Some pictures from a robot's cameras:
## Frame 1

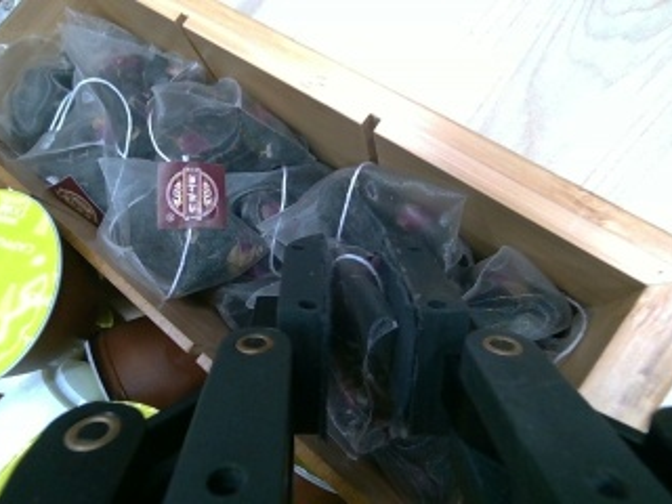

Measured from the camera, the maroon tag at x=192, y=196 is 13 cm away.
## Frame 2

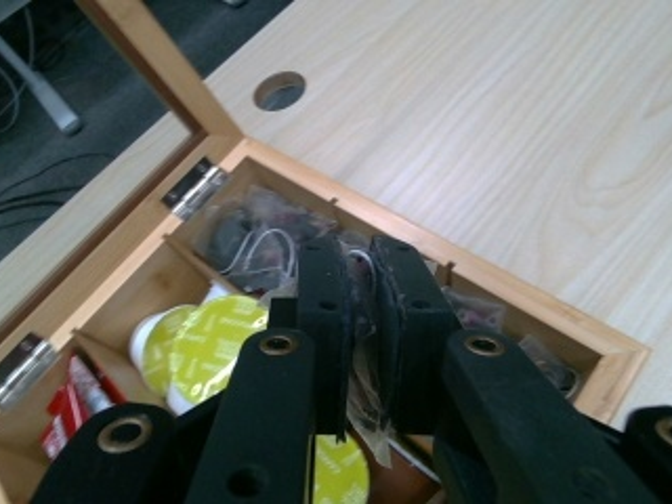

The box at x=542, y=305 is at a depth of 19 cm.
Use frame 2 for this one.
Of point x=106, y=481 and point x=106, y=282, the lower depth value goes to point x=106, y=481.
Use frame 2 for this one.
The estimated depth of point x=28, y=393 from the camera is 23 cm.
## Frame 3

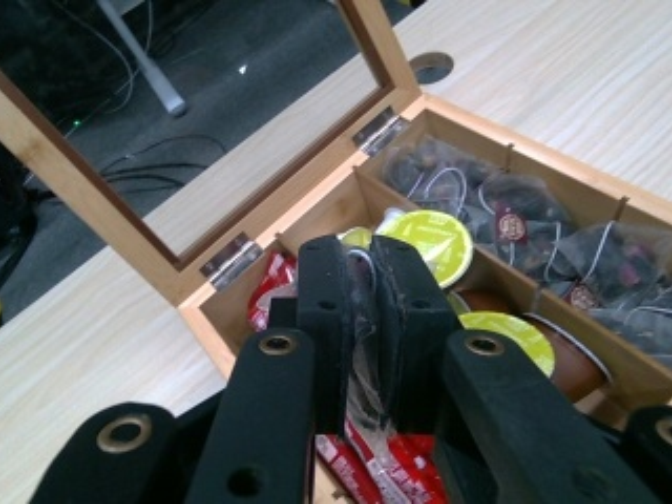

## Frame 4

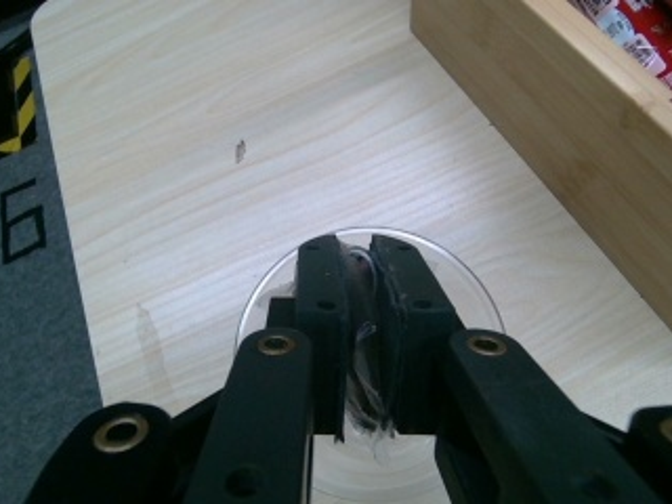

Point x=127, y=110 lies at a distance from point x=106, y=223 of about 8 cm.
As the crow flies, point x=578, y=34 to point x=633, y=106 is 3 cm.
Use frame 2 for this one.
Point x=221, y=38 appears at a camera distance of 158 cm.
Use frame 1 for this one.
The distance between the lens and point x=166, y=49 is 16 cm.
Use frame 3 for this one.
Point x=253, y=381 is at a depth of 6 cm.
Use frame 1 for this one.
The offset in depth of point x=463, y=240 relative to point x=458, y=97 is -7 cm.
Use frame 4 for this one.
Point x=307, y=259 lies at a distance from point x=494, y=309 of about 13 cm.
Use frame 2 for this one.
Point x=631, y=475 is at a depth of 5 cm.
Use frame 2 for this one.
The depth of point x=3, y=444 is 23 cm.
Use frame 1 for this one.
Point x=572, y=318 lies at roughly 12 cm from the camera.
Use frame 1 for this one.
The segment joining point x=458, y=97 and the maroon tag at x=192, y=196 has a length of 12 cm.
